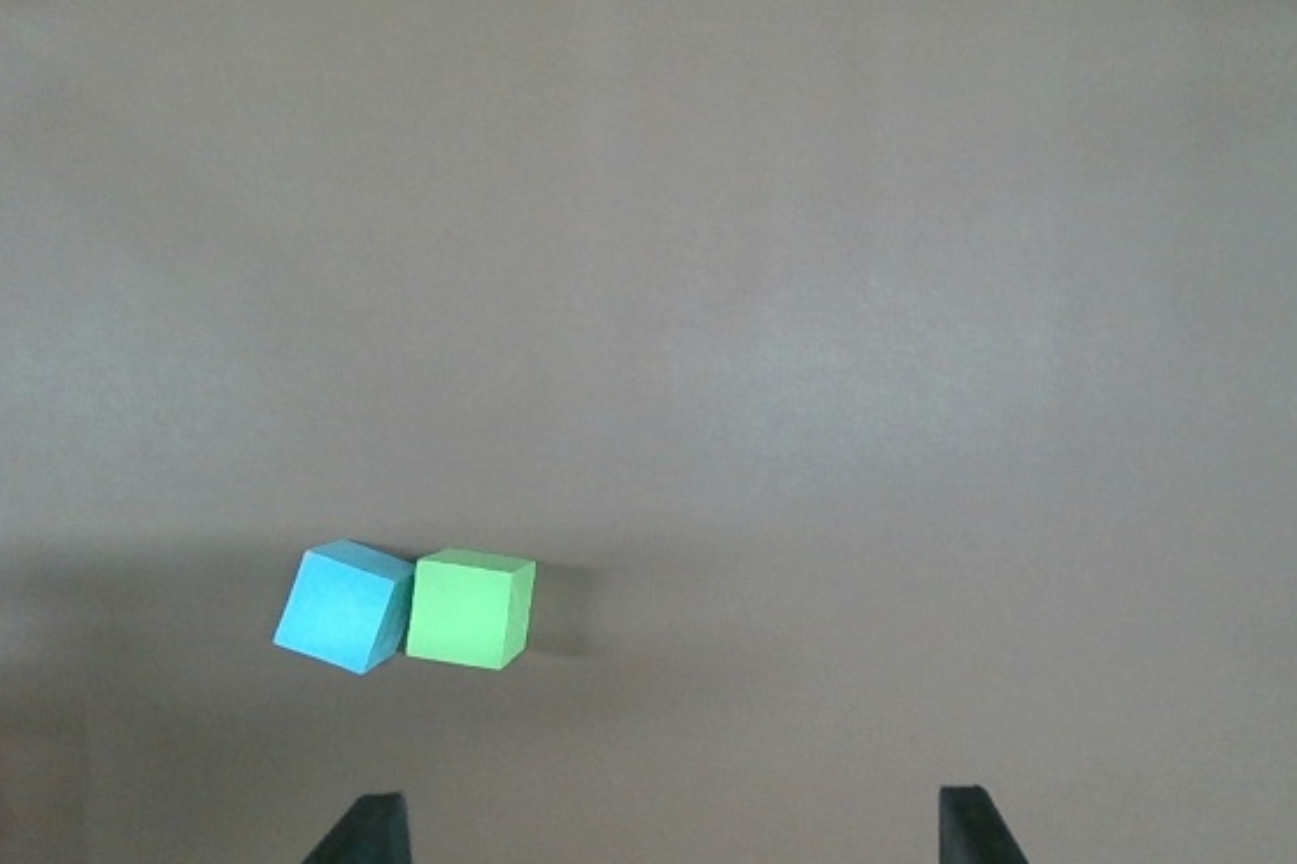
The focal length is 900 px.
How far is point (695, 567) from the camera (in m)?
0.609
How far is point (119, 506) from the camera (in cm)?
59.8
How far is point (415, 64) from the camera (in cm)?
59.6
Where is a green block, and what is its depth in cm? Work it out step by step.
Position in the image: (471, 606)
Endpoints: (413, 602), (531, 616)
Apparent span = √((531 − 413)² + (616 − 602)²) = 119 px
Physical span ≈ 7.4 cm
Distance from the camera = focal length × physical span / apparent span = 900 × 7.4 / 119 = 56.0 cm
